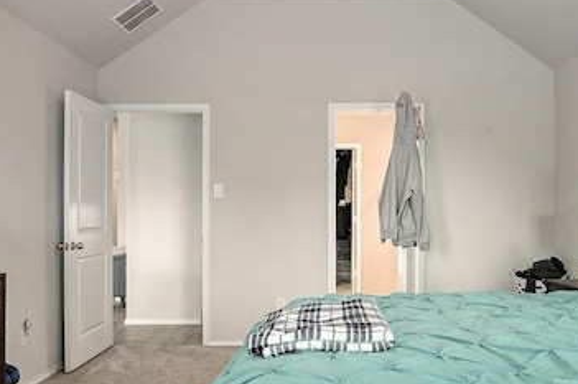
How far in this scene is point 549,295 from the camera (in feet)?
7.04

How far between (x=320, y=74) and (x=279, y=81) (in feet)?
1.24

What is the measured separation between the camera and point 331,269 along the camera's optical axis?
4.08 meters

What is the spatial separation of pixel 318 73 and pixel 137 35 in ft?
5.25

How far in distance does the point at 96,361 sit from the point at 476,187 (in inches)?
140

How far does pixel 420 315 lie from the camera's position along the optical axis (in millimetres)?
1808

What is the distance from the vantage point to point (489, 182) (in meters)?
4.03

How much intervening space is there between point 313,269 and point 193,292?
5.35 feet

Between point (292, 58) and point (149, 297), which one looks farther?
point (149, 297)

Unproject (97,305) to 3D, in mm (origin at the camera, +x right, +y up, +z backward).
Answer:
(-1555, -956, -3919)

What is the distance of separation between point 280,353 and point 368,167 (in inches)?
196

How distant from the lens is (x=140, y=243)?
516 cm

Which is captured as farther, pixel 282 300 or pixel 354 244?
pixel 354 244

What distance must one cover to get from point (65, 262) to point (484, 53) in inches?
154

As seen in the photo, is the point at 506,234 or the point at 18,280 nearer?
the point at 18,280

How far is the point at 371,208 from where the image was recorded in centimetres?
616

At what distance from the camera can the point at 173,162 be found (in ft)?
17.0

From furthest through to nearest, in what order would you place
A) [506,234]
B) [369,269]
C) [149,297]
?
[369,269] → [149,297] → [506,234]

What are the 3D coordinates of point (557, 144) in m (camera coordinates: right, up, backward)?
(2.45, 0.43, -3.95)

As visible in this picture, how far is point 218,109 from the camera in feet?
14.0

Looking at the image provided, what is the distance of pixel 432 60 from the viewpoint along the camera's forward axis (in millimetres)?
4133

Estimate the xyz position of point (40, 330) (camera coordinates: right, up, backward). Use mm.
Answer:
(-1752, -1002, -3415)

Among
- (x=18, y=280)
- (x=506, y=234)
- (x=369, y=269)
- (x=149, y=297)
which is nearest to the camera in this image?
(x=18, y=280)
